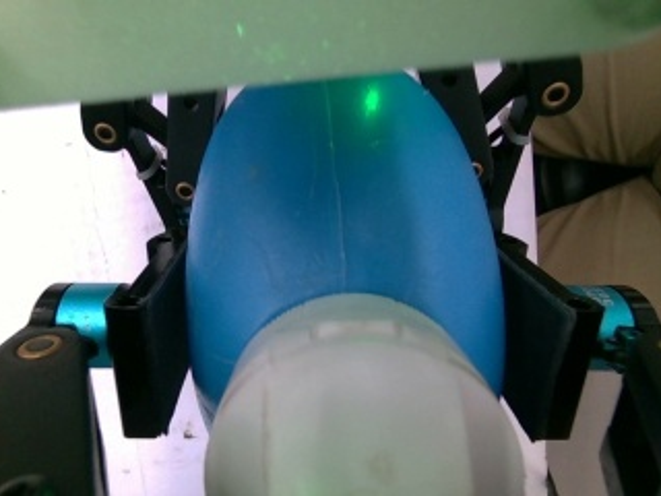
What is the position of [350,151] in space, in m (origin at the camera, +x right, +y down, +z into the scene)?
(0.003, -0.016, 0.076)

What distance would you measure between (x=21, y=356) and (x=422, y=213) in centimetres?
6.7

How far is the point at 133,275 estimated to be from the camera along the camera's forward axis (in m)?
0.309

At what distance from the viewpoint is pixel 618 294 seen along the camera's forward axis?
0.089 m

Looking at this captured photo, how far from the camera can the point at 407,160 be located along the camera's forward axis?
77 mm

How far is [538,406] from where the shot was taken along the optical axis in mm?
85

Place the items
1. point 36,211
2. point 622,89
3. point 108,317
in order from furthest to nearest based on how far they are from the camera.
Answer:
point 622,89 → point 36,211 → point 108,317

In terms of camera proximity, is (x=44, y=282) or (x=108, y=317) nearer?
(x=108, y=317)

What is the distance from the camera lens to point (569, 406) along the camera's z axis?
0.270 ft

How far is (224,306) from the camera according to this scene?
0.077 m

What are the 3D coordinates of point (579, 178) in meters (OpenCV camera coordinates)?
(0.286, -0.080, 0.544)

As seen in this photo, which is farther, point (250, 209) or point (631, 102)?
point (631, 102)

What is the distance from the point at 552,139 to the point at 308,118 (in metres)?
0.459

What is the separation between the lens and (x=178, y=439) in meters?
0.323

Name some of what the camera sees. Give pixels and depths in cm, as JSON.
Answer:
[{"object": "pale cap", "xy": [360, 404], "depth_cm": 5.5}]

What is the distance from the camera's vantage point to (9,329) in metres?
0.312

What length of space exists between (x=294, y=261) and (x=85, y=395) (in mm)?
36
